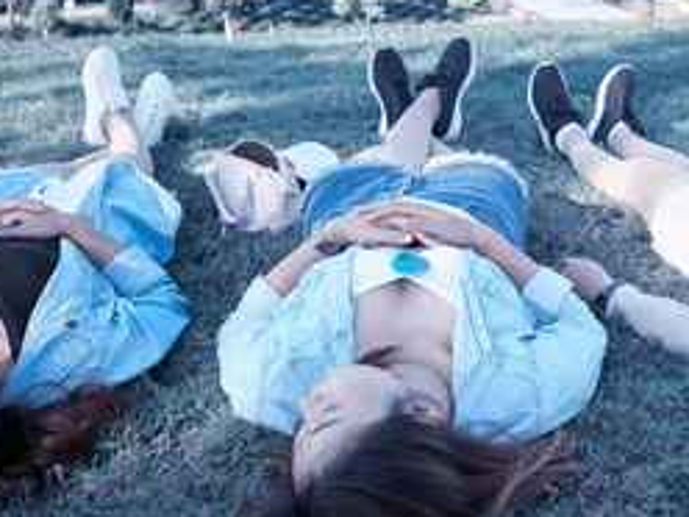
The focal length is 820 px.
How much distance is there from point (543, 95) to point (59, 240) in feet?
7.90

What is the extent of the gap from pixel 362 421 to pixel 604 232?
5.92 ft

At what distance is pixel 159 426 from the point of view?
2.48 meters

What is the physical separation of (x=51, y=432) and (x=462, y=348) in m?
1.09

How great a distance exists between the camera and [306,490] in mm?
1848

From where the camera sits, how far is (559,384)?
7.08ft

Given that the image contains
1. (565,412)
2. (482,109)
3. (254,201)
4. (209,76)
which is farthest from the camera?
(209,76)

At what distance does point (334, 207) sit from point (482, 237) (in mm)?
689

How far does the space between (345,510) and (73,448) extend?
92cm

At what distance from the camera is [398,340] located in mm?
2366

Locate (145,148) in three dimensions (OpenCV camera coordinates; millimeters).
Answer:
(-852, -500, 3876)

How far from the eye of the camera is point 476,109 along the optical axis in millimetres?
4778

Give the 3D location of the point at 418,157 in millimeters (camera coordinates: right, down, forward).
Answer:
(330, -442, 3537)

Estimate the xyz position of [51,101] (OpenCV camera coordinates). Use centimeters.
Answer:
(-172, -97, 534)

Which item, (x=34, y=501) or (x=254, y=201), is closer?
(x=34, y=501)

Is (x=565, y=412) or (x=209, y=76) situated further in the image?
(x=209, y=76)

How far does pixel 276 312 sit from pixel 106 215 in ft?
3.24

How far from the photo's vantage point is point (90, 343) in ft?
8.55

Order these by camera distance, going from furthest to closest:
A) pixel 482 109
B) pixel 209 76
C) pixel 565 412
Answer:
pixel 209 76, pixel 482 109, pixel 565 412

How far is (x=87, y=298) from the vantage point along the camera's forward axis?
2.72 meters

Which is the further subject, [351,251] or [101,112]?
[101,112]

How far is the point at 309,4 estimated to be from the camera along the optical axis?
3642 centimetres

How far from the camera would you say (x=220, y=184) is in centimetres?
351
